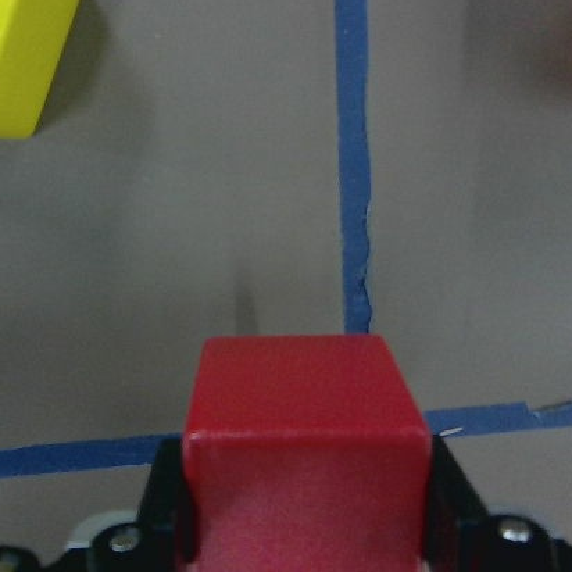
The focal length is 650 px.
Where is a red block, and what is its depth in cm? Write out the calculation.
Pixel: (307, 436)
Opposite edges: (183, 453), (429, 453)
Size in pixels = 429 - 183 = 246 px
Actual size ≈ 5.2 cm
Depth = focal length · actual size / size in pixels = 650 · 5.2 / 246 = 13.7 cm
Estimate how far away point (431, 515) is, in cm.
13.6
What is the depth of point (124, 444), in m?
0.23
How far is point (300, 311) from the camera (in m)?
0.22
